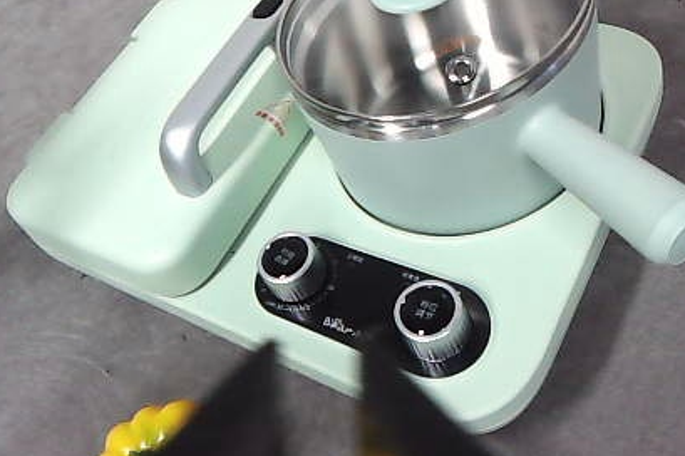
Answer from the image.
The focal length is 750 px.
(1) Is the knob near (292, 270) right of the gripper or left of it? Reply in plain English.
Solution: In this image, the knob near (292, 270) sits on the gripper's left.
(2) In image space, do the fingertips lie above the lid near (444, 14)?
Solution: No.
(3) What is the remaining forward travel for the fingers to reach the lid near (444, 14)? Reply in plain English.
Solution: Looking down the gripper's axis, the fingertips are behind the lid near (444, 14) by 25.0 cm.
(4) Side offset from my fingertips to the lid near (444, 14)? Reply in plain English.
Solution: The lateral offset of the lid near (444, 14) from the gripper fingertips is 6.0 cm to the right.
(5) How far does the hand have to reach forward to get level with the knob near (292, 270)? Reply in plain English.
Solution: Ignoring sideways offset, the knob near (292, 270) is ahead of the fingertips along the gripper's pointing direction by 24.5 cm.
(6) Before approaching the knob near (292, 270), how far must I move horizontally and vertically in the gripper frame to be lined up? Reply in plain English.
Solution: The sideways and vertical offset from the gripper's axis to the knob near (292, 270) is 1.2 cm to the left and 11.4 cm down.
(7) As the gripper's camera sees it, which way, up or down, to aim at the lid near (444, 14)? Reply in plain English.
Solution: As shown by the wrist cam, the gripper reaches the lid near (444, 14) in aim by moving up.
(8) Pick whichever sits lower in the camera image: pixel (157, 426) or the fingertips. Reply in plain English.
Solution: In the camera image, pixel (157, 426) appears lower than the fingertips.
